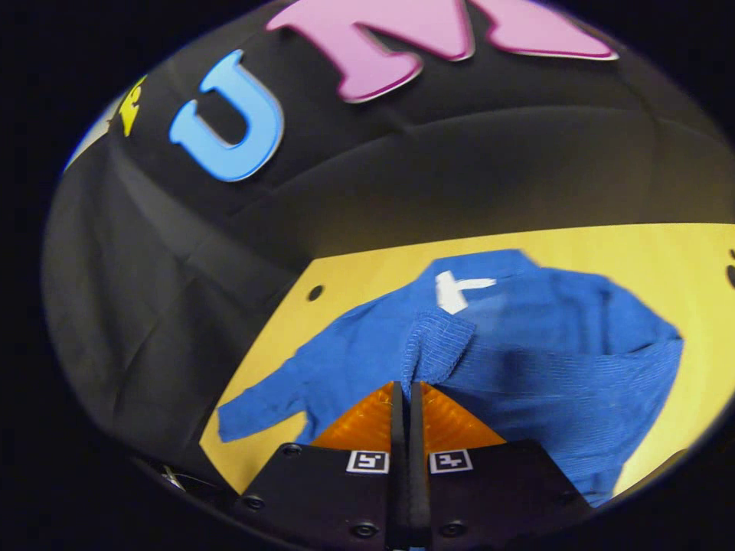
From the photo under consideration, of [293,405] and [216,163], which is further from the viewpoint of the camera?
[216,163]

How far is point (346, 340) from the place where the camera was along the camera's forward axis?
0.39 metres

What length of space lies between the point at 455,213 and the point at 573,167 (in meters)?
0.23

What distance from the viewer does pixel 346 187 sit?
0.41 m

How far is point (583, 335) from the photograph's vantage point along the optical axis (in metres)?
0.18

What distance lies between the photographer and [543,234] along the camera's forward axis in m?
0.33

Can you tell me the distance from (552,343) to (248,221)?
27.84 inches

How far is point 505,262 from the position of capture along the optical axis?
0.33 metres

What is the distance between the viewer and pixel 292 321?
1.811ft

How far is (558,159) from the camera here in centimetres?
21.2

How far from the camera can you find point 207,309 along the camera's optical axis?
0.75 m

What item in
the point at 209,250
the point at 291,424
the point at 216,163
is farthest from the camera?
the point at 209,250

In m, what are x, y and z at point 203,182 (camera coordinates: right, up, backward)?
(-0.414, 0.259, -0.458)

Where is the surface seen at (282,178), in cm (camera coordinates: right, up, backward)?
(-17.3, 21.6, -42.8)

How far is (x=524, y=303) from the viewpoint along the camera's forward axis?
25.8 centimetres

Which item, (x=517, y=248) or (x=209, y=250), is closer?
(x=517, y=248)

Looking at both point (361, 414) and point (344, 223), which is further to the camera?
point (344, 223)

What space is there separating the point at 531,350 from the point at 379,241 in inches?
16.10

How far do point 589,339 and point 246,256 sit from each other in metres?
0.91

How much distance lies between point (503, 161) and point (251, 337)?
3.419ft

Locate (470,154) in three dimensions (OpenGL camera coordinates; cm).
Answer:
(13.4, 19.0, -27.2)

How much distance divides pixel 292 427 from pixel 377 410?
0.32 metres

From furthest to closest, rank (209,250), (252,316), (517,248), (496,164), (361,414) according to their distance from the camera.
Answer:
(252,316) → (209,250) → (517,248) → (496,164) → (361,414)
